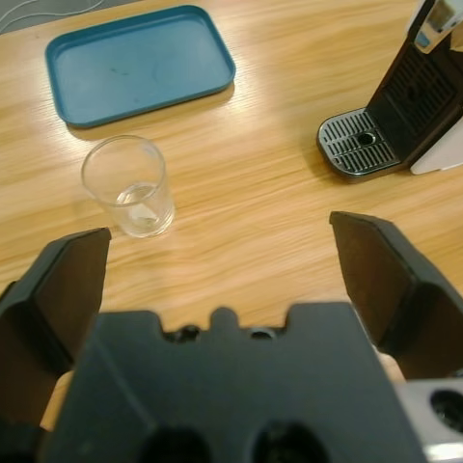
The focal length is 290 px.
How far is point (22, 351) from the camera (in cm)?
7.4
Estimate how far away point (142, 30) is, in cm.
41.5
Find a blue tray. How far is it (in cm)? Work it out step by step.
Pixel: (135, 65)
Endpoints: (51, 87), (222, 41)
Span in pixels = √((222 − 51)² + (87 − 41)²) = 177 px
Real span ≈ 24.3 cm
Distance = focal length × real span / span in pixels = 290 × 24.3 / 177 = 39.8 cm
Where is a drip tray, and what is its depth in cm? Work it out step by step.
Pixel: (351, 142)
Endpoints: (334, 116), (373, 176)
Span in pixels = √((373 − 334)² + (176 − 116)²) = 72 px
Real span ≈ 8.6 cm
Distance = focal length × real span / span in pixels = 290 × 8.6 / 72 = 34.6 cm
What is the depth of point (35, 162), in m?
0.346
